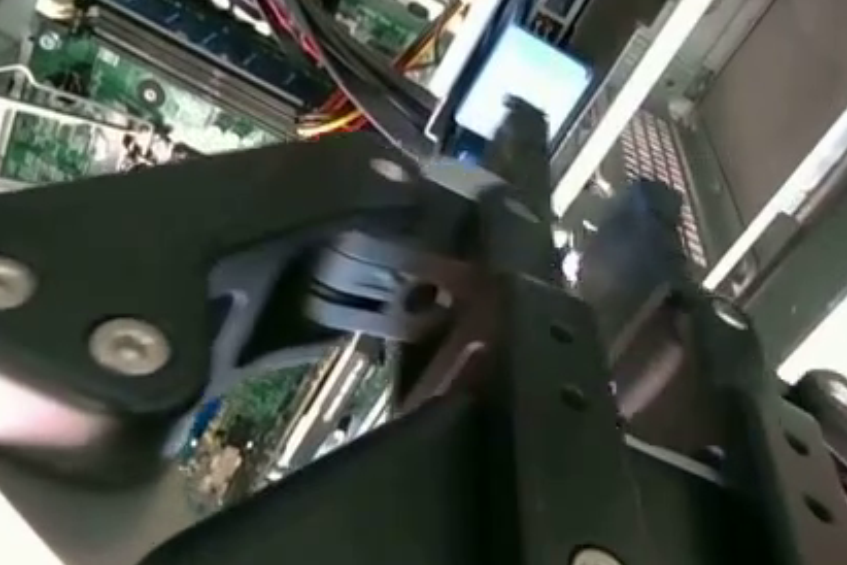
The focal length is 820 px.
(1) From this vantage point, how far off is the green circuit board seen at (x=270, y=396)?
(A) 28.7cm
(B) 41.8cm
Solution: B
